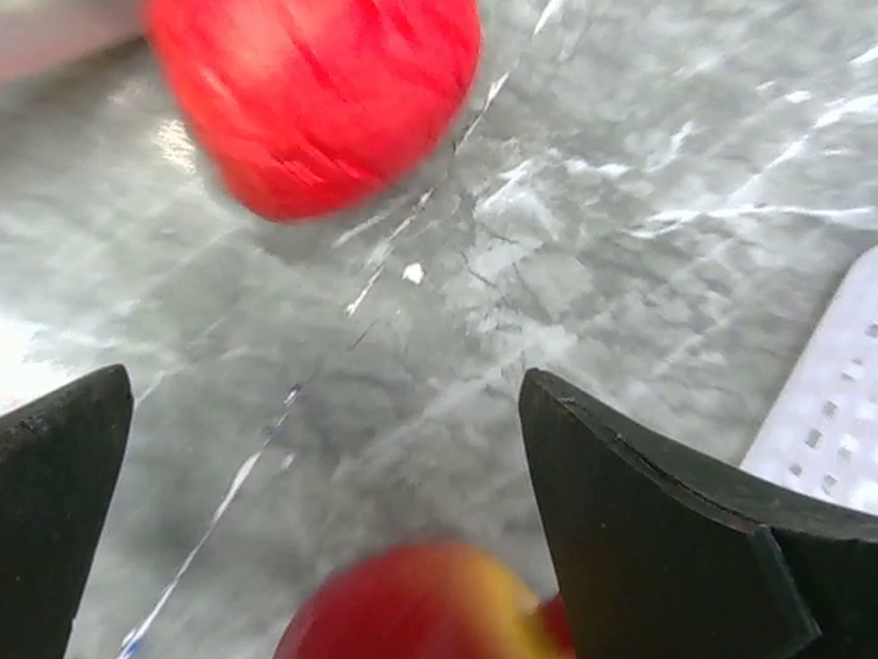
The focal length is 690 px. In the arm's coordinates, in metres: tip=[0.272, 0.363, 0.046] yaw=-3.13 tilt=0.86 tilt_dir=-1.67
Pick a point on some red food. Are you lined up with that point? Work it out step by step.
Red food: pixel (311, 16)
Going straight down, the gripper lands at: (311, 368)
Gap right in the image ≈ -0.002 m
Gap up in the image ≈ 0.077 m
Image right, in the arm's axes = (cos(yaw), sin(yaw)) = (cos(-3.13), sin(-3.13)) = (-1.000, -0.012)
Image up, in the arm's axes = (-sin(yaw), cos(yaw)) = (0.012, -1.000)
Move = gap right × image right + gap up × image up = -0.002 × (-1.000, -0.012) + 0.077 × (0.012, -1.000) = (0.003, -0.077) m
Target = tip + move = (0.272, 0.363) + (0.003, -0.077) = (0.275, 0.286) m
Length of the move = √(0.003² + (-0.077)²) = 0.077 m
Lined up (within 0.02 m)? 0.077 ≥ 0.02, so no
